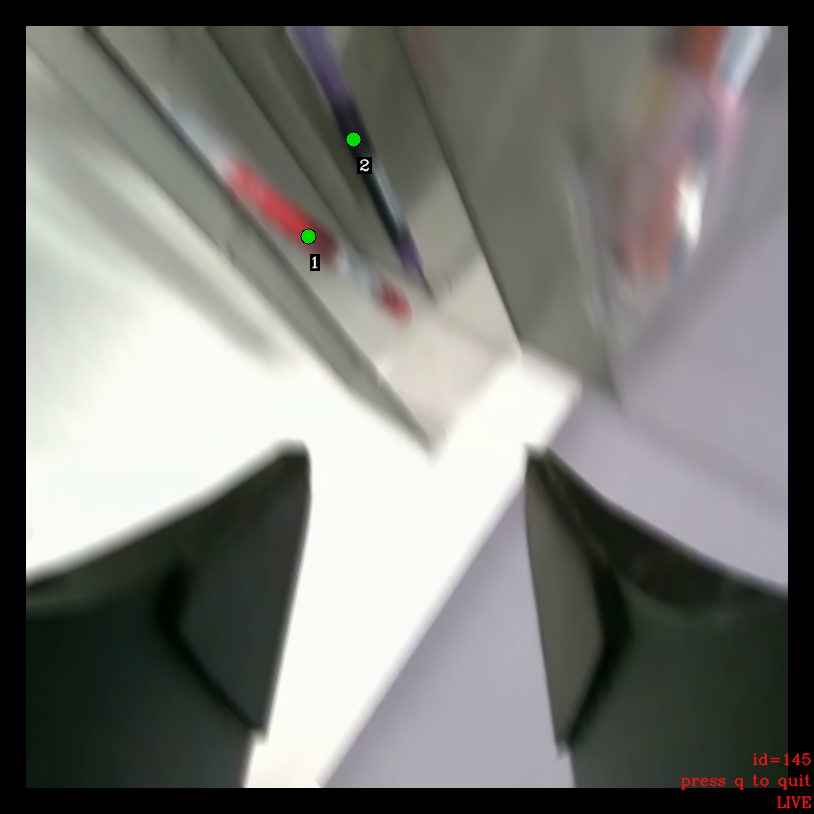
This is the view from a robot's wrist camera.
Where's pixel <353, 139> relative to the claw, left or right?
left
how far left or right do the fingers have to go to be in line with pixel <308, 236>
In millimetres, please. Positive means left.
+38
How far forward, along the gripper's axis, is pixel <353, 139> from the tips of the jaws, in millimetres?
114
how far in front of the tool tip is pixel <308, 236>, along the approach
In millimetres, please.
95
